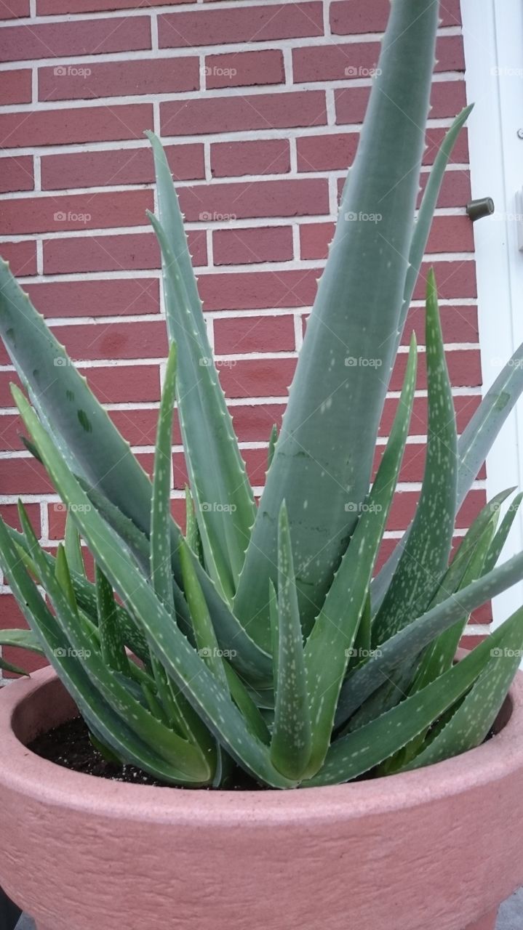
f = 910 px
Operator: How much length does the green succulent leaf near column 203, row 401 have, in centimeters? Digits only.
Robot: 44.0
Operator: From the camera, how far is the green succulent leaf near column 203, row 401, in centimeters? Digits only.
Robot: 85.9
